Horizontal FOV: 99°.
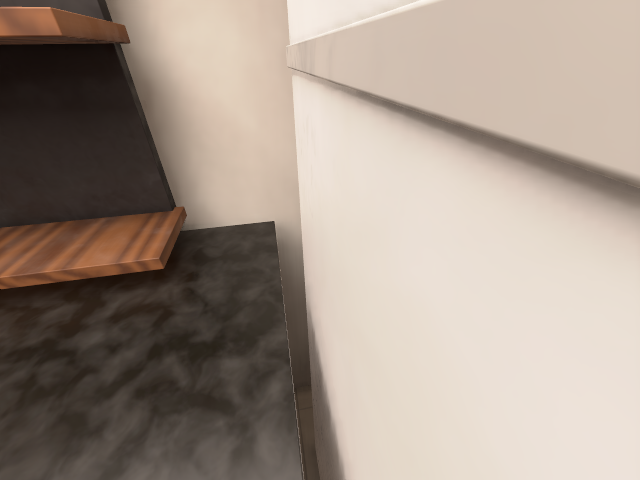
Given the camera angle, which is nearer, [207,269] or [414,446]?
[414,446]

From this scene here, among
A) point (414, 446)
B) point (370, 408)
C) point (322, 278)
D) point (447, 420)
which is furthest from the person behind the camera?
point (322, 278)

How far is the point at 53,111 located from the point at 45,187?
0.510 ft

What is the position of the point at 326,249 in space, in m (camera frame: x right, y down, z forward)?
(0.007, 0.009, 0.274)

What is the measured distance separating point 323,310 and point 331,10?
296mm

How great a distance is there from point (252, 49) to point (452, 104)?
2.103ft

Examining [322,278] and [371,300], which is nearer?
[371,300]

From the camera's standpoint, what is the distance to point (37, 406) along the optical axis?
343 mm

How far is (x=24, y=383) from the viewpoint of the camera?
0.37 m

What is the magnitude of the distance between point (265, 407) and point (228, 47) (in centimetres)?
64.4

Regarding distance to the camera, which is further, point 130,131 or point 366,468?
point 130,131

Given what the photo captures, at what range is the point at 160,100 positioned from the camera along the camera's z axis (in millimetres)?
580

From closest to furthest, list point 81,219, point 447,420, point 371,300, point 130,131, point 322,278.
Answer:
point 447,420 → point 371,300 → point 322,278 → point 130,131 → point 81,219

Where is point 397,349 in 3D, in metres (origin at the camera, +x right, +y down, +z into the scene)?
(0.034, 0.049, 0.122)

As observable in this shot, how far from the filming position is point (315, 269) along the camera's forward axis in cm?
38.4

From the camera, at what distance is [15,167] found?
1.676 ft

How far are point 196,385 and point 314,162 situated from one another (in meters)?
0.32

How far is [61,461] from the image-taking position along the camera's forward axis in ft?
0.97

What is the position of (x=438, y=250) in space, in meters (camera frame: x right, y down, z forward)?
(0.035, 0.003, 0.081)

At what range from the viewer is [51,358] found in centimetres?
39.8

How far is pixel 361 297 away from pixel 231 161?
60.7 centimetres

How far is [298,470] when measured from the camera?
0.29 m

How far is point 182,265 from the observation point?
0.57 m
